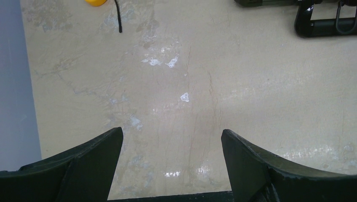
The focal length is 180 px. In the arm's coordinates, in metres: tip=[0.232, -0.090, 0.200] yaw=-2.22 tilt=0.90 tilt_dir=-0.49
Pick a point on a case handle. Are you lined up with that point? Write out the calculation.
Case handle: pixel (324, 25)
Going straight down, the gripper lands at: (196, 119)
Offset right in the picture ≈ 0.201 m
Offset up in the picture ≈ 0.151 m
Picture right, in the arm's axes = (cos(yaw), sin(yaw)) = (cos(-2.22), sin(-2.22)) = (-0.605, -0.797)
Picture up, in the arm's axes = (-sin(yaw), cos(yaw)) = (0.797, -0.605)
Move = offset right × picture right + offset up × picture up = 0.201 × (-0.605, -0.797) + 0.151 × (0.797, -0.605) = (-0.001, -0.252) m
Target = tip + move = (0.232, -0.090) + (-0.001, -0.252) = (0.231, -0.342) m
Distance to move = √((-0.001)² + (-0.252)²) = 0.252 m
Lined up (within 0.02 m)? 0.252 ≥ 0.02, so no
